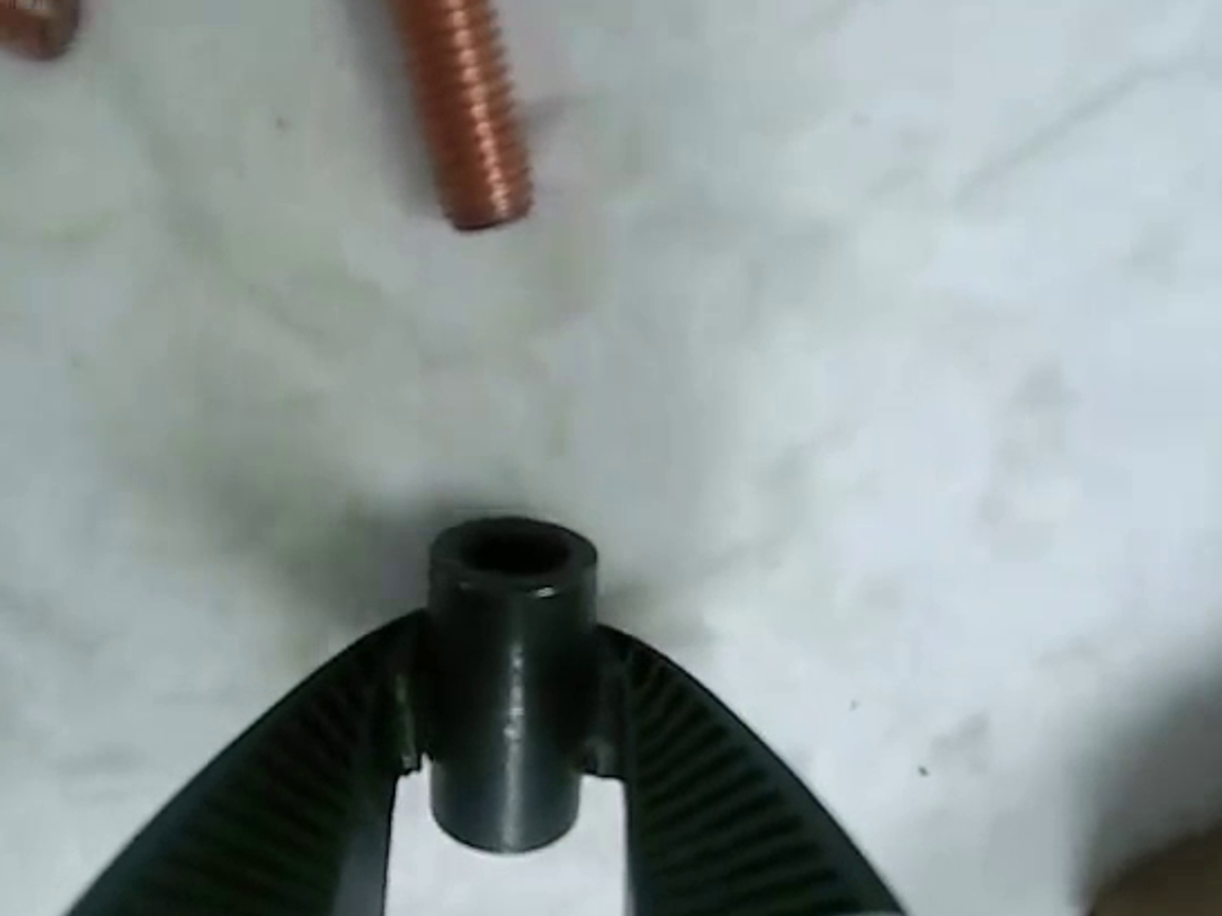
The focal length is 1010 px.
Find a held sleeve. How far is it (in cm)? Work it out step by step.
Pixel: (514, 762)
Endpoints: (489, 516), (519, 852)
Apparent size = √((519 − 489)² + (852 − 516)²) = 337 px
Physical size ≈ 3.9 cm
Depth = focal length × physical size ÷ apparent size = 1010 × 3.9 ÷ 337 = 11.7 cm
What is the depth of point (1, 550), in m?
0.118
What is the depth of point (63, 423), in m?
0.113
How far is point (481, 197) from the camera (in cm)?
10.0
